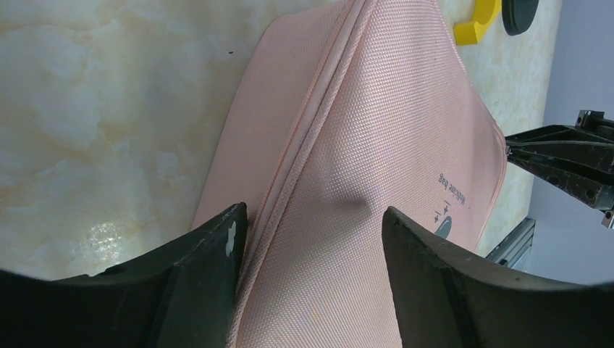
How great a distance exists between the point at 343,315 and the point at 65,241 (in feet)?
0.483

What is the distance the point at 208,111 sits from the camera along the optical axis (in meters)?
0.195

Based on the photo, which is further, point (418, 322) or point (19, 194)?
point (19, 194)

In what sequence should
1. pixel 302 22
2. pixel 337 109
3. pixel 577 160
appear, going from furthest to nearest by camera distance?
pixel 577 160 → pixel 302 22 → pixel 337 109

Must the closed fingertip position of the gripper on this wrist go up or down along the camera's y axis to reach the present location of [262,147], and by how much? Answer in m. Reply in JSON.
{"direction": "up", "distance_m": 0.033}

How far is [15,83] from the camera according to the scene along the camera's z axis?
136mm

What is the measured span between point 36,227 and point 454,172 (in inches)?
9.59

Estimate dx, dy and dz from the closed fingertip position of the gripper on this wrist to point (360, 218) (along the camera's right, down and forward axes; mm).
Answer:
(23, 2, 1)

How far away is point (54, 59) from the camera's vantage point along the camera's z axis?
0.142 metres

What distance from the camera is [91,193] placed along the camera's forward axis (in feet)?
0.532

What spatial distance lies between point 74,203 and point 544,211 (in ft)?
3.170

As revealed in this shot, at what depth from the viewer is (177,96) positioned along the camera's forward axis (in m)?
0.181

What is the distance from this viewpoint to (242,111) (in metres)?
0.190

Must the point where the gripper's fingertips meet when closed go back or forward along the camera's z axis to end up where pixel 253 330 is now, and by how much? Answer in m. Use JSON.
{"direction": "back", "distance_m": 0.022}

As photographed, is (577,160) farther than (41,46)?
Yes

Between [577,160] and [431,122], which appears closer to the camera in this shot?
[431,122]

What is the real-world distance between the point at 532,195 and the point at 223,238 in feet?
3.010

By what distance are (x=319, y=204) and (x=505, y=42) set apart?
1.643ft

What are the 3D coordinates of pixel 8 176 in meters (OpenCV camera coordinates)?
(-0.137, 0.001, 0.140)

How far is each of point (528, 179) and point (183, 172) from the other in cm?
77.2

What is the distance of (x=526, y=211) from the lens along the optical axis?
748 millimetres

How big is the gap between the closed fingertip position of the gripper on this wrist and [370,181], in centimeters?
3.2

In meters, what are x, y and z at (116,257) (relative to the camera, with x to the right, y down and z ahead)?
(-0.111, 0.047, 0.176)

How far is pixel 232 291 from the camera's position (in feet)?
0.408

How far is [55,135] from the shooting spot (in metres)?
0.148

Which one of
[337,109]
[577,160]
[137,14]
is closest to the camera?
[337,109]

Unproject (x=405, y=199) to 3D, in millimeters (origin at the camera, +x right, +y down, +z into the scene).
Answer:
(53, 14, 176)
